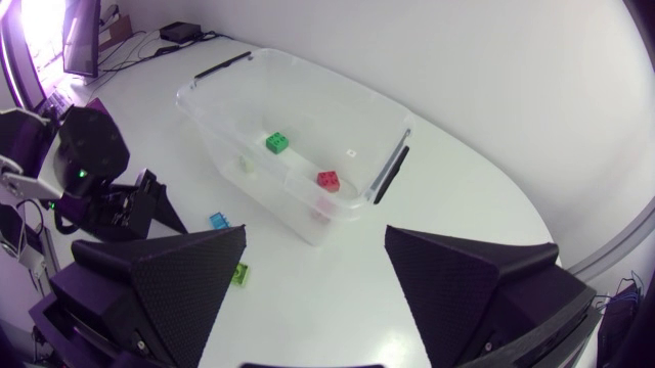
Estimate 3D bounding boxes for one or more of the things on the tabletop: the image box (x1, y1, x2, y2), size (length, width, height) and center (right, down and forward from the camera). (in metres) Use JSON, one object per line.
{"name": "clear plastic storage bin", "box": [177, 49, 414, 244], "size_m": [0.285, 0.194, 0.177], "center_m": [-0.058, -0.054, 0.335]}

